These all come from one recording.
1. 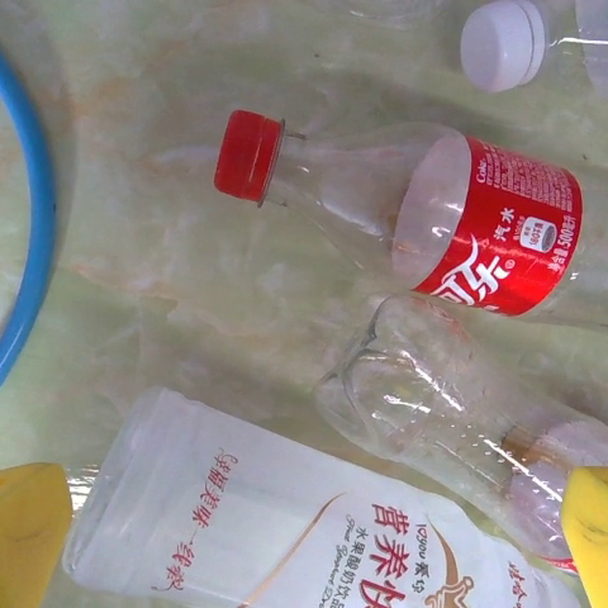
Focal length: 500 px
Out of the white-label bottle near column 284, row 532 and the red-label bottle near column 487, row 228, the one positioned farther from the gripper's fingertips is the red-label bottle.
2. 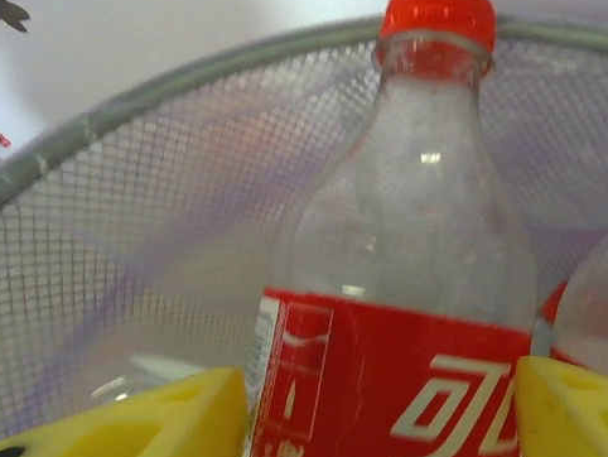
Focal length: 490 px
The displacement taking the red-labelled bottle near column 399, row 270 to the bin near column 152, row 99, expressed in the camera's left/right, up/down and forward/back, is 2.7 in left, 1.7 in up and 1.8 in forward.
